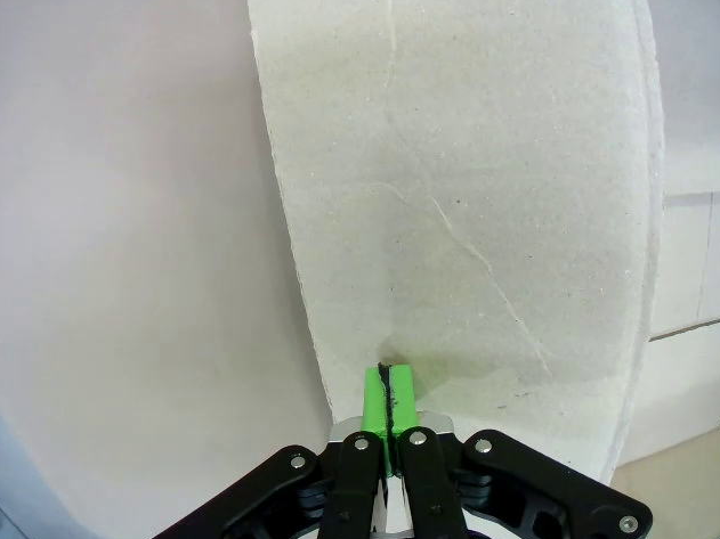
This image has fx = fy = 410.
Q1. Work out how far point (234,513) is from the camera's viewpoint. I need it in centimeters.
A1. 7.9 cm.

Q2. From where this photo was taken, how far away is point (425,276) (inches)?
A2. 5.7 in.

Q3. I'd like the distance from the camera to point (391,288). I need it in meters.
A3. 0.148 m.

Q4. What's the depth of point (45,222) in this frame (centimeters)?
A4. 20.3 cm.

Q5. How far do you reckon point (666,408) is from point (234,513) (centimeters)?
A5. 30.3 cm.

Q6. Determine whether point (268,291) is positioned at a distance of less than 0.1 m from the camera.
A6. No.

